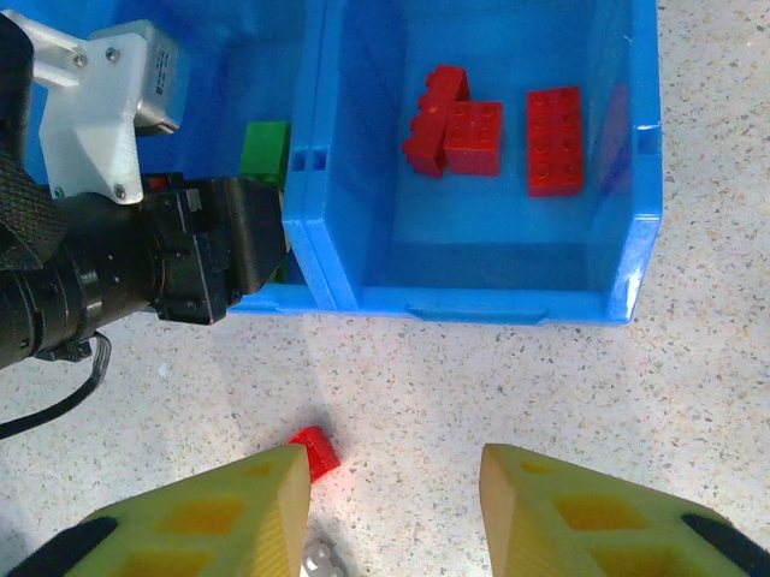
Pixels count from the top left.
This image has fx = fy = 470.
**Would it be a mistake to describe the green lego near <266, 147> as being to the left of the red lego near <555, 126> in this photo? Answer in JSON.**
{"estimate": "no"}

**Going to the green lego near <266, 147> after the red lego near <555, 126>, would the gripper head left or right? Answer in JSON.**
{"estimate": "left"}

